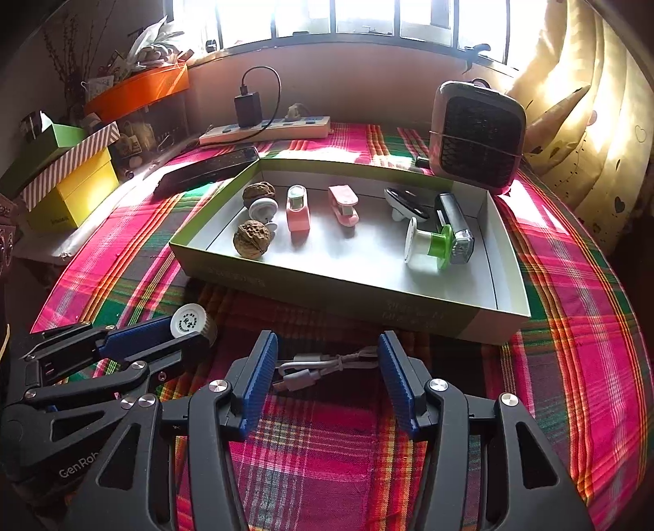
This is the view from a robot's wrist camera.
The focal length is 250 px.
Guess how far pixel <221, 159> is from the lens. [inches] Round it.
13

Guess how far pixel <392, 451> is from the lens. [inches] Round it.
4

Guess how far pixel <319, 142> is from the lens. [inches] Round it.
15

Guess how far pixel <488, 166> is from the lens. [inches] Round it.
9

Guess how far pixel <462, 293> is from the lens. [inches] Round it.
6

